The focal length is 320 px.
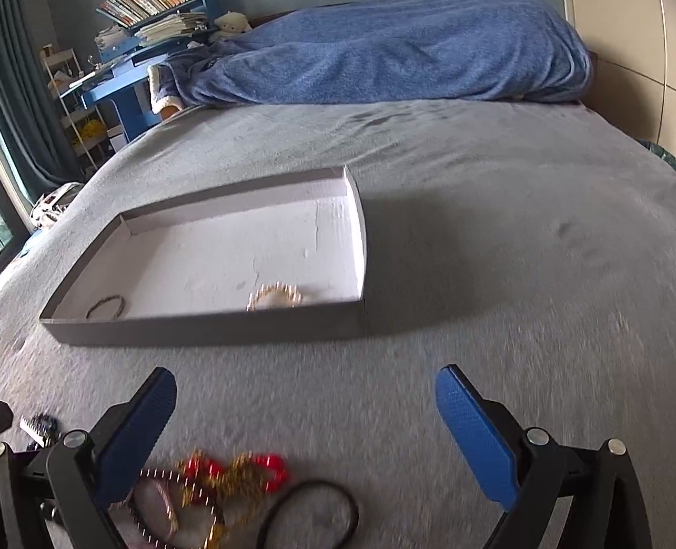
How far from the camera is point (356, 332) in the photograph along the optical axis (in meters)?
0.202

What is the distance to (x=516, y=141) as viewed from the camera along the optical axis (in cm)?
46.0

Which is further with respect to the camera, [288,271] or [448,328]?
[288,271]

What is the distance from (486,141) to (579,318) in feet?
1.218

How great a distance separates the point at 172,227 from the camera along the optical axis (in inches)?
13.95

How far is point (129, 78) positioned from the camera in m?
1.106

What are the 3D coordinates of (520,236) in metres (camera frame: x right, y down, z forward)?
(0.172, -0.036, 0.268)

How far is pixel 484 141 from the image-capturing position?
461mm

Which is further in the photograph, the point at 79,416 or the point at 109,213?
the point at 109,213

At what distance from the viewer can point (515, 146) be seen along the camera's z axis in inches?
17.43

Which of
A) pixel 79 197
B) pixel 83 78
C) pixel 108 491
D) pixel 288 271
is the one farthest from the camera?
pixel 83 78

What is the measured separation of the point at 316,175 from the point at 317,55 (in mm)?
719

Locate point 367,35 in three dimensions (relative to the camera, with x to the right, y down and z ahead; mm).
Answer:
(114, -745, 808)

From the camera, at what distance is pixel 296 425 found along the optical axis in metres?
0.166

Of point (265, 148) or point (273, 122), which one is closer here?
point (265, 148)

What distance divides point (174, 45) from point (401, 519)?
62.09 inches

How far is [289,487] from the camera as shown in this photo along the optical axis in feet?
0.453

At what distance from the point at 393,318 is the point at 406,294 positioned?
0.082 ft

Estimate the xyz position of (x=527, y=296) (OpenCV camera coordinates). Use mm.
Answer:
(144, 16, 214)

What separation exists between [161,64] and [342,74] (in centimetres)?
61.1

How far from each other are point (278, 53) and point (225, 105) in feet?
0.792

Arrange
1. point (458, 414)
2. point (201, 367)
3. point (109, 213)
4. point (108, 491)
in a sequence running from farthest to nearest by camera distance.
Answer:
1. point (109, 213)
2. point (201, 367)
3. point (458, 414)
4. point (108, 491)

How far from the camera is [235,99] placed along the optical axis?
2.843ft
